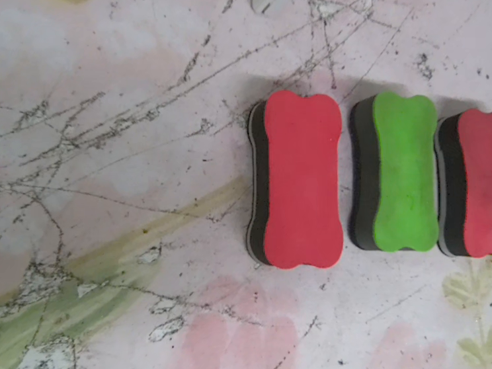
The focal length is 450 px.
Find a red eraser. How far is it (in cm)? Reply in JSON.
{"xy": [303, 238], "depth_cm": 19.1}
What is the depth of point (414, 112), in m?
0.213
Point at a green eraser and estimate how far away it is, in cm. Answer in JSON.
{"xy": [392, 122], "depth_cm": 20.9}
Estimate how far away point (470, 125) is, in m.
0.228
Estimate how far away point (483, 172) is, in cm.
22.9
